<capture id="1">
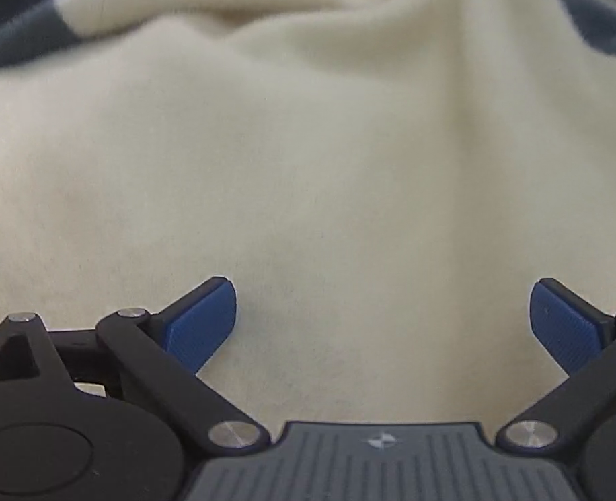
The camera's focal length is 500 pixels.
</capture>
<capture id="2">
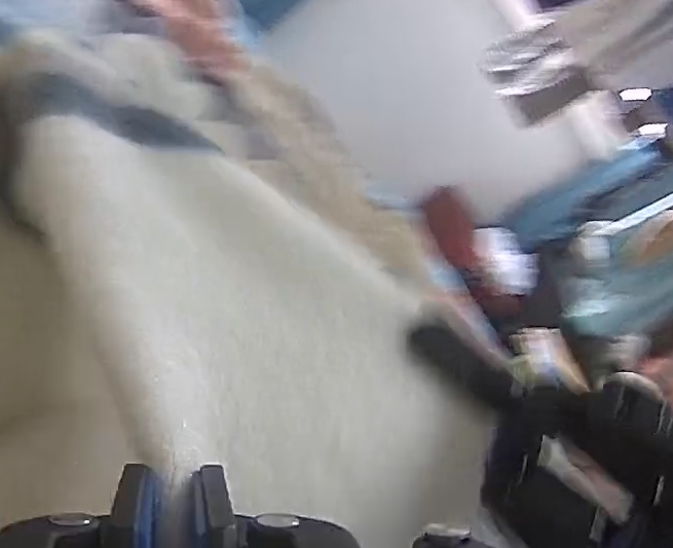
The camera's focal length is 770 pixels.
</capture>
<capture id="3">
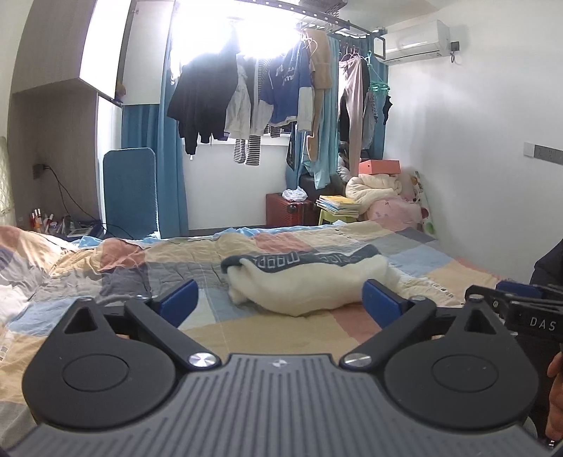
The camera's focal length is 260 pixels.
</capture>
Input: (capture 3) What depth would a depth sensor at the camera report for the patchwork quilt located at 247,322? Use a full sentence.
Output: Relative to the camera, the patchwork quilt located at 247,322 sits at a depth of 55 cm.
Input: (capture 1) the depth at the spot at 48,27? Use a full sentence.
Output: The distance between the lens and the spot at 48,27 is 25 cm.
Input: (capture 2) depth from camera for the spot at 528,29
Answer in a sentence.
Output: The distance between the camera and the spot at 528,29 comes out to 235 cm.
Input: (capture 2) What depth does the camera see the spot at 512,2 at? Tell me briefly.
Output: The spot at 512,2 sits 233 cm from the camera.
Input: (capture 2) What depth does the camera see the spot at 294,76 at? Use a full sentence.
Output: The distance between the lens and the spot at 294,76 is 251 cm.
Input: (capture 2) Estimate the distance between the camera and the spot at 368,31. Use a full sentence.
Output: Along the camera's viewing axis, the spot at 368,31 is 242 cm out.
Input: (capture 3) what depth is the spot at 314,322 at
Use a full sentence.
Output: The camera sees the spot at 314,322 at a depth of 57 cm.
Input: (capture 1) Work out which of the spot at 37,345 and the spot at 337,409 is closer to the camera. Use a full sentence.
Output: Of the spot at 37,345 and the spot at 337,409, nearest the camera position is the spot at 37,345.
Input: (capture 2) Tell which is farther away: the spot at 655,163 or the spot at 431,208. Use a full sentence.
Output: Of the spot at 655,163 and the spot at 431,208, the camera is farther from the spot at 431,208.
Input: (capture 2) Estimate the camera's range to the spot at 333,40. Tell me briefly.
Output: The spot at 333,40 sits 244 cm from the camera.
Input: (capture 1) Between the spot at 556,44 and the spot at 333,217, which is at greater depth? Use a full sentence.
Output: Of the spot at 556,44 and the spot at 333,217, the more distant from the viewpoint is the spot at 556,44.
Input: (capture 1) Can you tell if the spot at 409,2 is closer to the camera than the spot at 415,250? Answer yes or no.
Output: No.
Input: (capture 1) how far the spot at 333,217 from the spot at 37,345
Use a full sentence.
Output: The real-world distance between the spot at 333,217 and the spot at 37,345 is approximately 12 cm.
